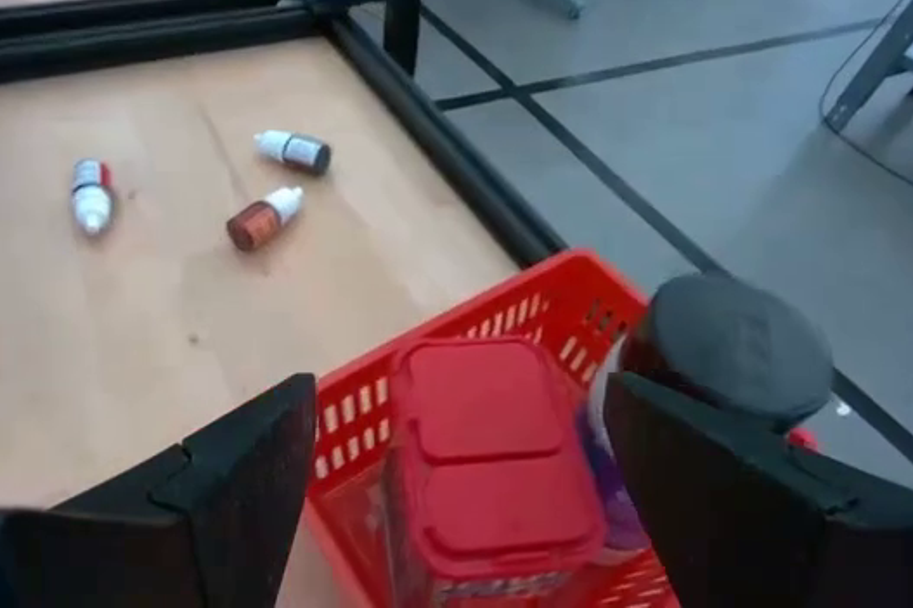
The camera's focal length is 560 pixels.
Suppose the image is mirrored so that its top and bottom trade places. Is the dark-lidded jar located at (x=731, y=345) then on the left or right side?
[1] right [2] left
1
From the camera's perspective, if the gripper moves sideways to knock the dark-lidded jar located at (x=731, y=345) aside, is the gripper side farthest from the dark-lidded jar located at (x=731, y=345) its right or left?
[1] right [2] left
2
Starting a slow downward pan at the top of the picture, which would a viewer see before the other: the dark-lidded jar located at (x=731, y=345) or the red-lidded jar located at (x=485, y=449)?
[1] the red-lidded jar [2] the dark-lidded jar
2
